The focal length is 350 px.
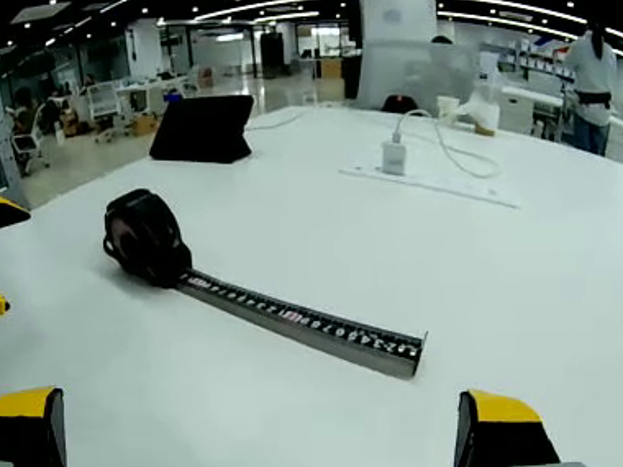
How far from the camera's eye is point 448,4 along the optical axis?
187.78 inches

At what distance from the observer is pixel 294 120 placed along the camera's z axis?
3.113 feet

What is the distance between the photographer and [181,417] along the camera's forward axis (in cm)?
19.0

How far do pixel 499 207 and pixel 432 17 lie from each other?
5453 millimetres

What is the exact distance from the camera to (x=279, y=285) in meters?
0.312

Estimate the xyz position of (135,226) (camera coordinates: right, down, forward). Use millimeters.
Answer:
(-158, -5, 285)

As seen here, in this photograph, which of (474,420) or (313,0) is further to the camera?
(313,0)

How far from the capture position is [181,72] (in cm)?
458.4

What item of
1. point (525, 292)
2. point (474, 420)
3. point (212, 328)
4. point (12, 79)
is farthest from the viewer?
point (12, 79)

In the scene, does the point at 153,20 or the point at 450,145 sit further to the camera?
the point at 153,20

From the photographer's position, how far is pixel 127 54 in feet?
14.865

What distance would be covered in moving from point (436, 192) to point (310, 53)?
5.174 metres

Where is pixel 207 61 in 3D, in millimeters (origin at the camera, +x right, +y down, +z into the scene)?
(-1520, -2637, 4660)

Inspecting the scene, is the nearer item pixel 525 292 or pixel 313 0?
pixel 525 292

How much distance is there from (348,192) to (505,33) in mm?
6492

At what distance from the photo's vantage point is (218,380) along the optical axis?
21.9 cm

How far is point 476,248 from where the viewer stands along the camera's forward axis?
0.362 m

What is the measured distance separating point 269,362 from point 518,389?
7.30 inches

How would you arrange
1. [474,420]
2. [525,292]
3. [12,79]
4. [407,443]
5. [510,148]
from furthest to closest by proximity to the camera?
[12,79]
[510,148]
[525,292]
[407,443]
[474,420]

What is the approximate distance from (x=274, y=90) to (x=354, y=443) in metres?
4.785

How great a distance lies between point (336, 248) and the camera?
0.367 meters

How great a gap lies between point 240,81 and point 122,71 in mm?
2113

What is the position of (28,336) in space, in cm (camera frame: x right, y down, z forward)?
(-25.8, 10.1, 23.3)
